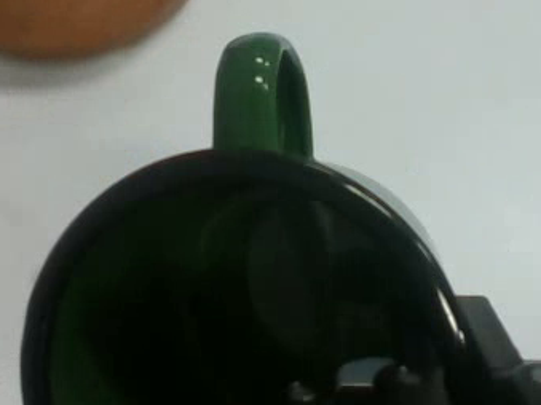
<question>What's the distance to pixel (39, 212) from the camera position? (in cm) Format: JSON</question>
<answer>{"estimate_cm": 39.4}</answer>
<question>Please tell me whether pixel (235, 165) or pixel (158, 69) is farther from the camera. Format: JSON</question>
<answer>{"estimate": "pixel (158, 69)"}</answer>
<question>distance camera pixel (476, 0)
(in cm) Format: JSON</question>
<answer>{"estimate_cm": 44.1}</answer>
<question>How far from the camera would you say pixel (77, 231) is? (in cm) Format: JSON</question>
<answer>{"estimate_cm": 18.0}</answer>
